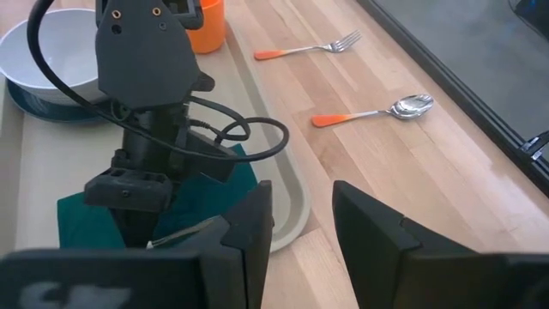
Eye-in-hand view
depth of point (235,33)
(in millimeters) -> 484 millimeters
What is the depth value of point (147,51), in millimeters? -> 180 millimeters
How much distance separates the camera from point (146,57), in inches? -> 7.1 inches
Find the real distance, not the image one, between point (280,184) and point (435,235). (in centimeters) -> 31.1 centimeters
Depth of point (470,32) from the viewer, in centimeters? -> 222.4 centimeters
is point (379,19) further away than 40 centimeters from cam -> Yes
